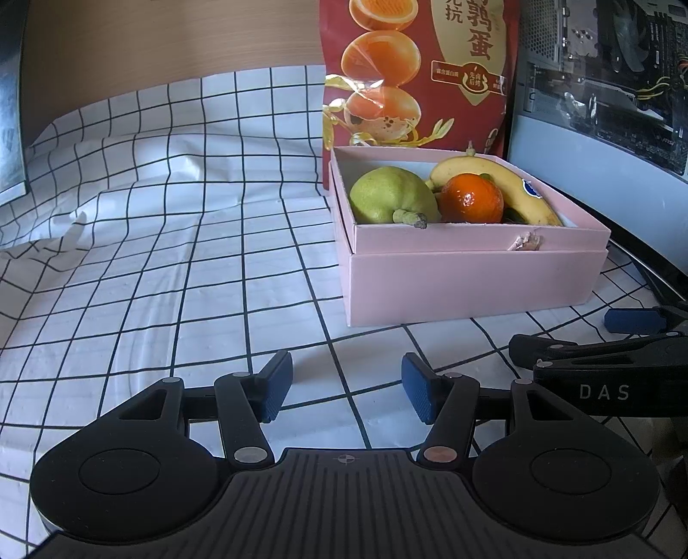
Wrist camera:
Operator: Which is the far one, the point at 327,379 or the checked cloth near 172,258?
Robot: the checked cloth near 172,258
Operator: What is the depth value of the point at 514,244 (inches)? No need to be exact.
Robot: 7in
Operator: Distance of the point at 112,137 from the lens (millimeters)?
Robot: 302mm
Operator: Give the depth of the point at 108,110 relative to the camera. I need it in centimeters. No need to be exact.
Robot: 31cm
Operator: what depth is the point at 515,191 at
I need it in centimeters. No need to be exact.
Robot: 23cm
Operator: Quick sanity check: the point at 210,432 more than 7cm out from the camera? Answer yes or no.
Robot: yes
